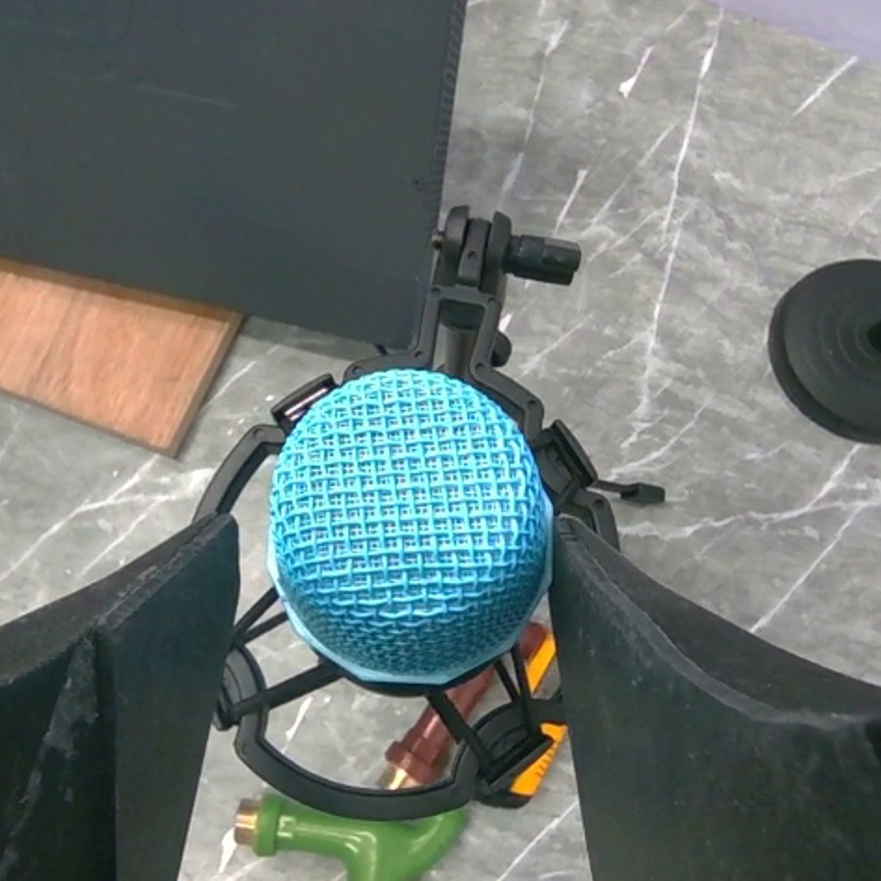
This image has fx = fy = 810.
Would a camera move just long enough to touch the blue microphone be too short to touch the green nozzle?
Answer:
yes
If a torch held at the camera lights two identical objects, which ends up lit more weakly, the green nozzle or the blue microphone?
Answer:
the green nozzle
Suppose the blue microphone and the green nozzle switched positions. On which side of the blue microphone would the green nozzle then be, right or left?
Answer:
right
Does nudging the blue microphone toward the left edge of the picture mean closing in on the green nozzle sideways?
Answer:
yes
